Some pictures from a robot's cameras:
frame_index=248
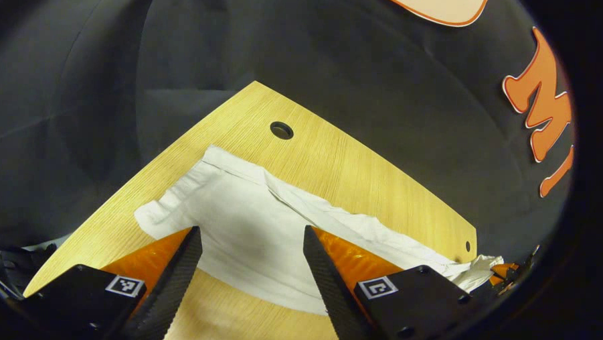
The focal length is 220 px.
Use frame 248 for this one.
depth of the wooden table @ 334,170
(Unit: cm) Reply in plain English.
The distance between the lens and the wooden table @ 334,170 is 47.8 cm.
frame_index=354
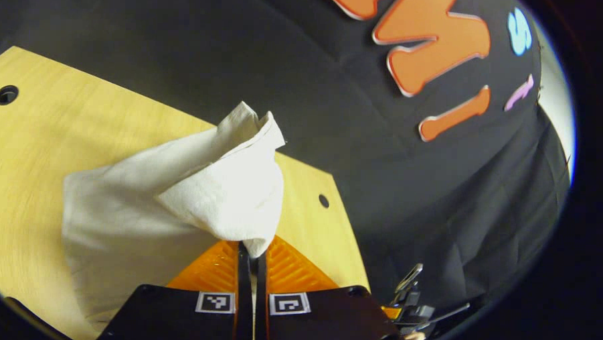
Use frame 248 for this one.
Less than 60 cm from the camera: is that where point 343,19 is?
yes
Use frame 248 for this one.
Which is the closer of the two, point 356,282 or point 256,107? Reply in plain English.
When point 356,282 and point 256,107 are compared by distance to the camera, the closer is point 356,282.
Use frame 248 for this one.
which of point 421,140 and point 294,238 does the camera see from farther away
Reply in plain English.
Of point 421,140 and point 294,238, the camera is farther from point 421,140.
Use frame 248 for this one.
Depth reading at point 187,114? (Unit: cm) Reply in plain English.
Point 187,114 lies at roughly 52.6 cm from the camera.
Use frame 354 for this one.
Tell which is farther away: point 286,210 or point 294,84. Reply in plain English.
When point 286,210 and point 294,84 are compared by camera distance, the farther is point 286,210.
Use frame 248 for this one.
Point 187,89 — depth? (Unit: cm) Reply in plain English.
Measured from the camera, point 187,89 is 47.0 cm away.
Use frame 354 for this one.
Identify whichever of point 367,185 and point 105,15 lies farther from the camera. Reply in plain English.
Between point 367,185 and point 105,15, the more distant from the lens is point 367,185.
